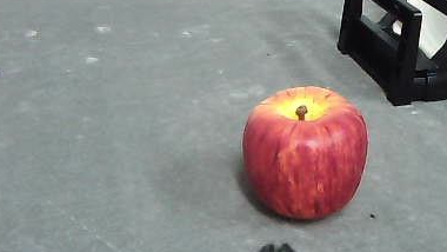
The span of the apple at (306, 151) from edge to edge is 6.9 cm.
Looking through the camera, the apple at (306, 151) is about 27.7 cm away.
